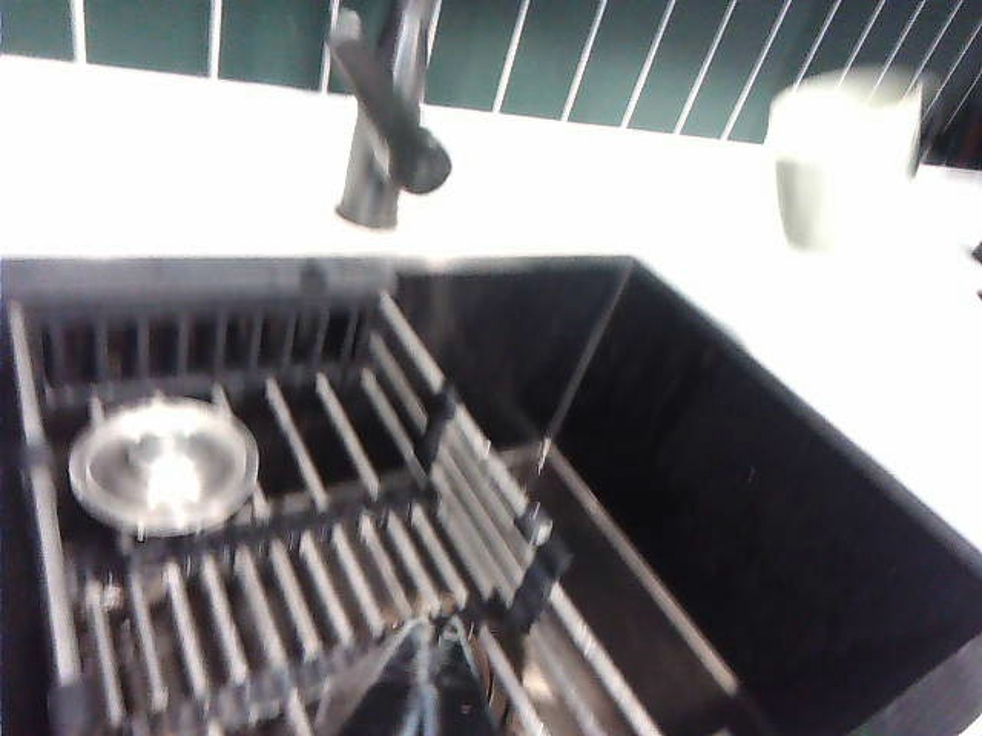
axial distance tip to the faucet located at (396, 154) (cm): 35
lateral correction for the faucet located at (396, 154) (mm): left: 57
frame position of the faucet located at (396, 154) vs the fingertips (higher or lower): higher
